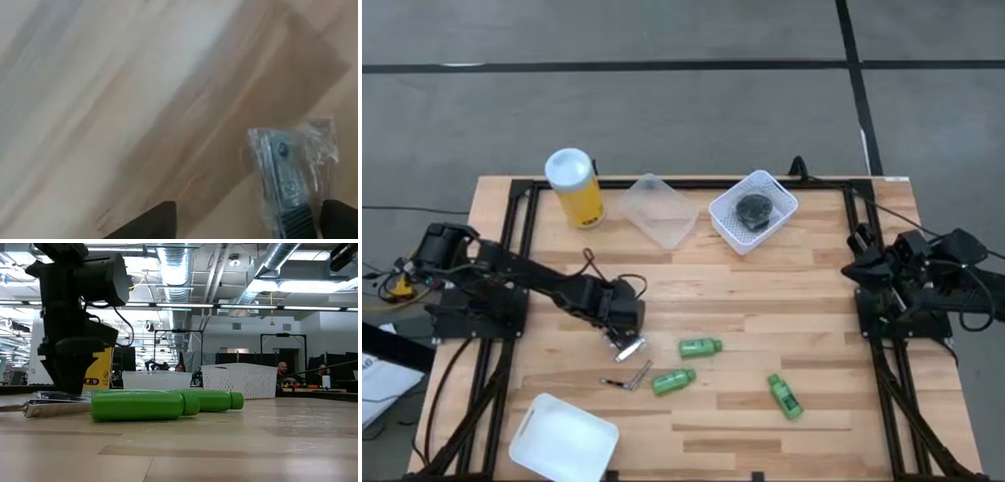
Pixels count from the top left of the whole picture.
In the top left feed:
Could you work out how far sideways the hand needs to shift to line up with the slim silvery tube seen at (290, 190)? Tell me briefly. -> 1.1 centimeters right.
